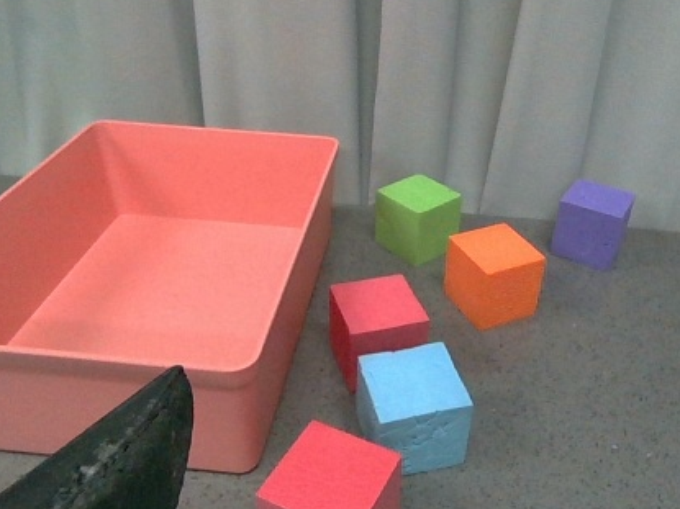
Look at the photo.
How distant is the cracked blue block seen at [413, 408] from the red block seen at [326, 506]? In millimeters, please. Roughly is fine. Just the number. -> 87
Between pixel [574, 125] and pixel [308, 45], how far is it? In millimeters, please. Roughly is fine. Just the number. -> 273
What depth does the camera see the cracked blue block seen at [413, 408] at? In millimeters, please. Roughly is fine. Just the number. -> 395
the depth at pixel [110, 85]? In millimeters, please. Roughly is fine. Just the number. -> 698
